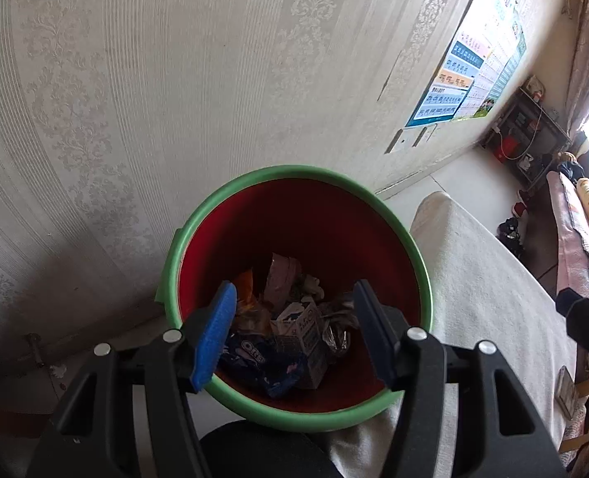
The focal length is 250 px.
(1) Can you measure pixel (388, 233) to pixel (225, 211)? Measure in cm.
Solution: 18 cm
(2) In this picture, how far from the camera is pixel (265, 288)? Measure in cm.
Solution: 36 cm
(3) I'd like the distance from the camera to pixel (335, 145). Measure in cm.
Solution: 47 cm
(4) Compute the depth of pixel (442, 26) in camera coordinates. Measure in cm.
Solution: 31 cm
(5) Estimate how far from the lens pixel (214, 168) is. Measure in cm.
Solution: 33 cm
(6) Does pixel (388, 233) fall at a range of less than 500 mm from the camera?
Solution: yes
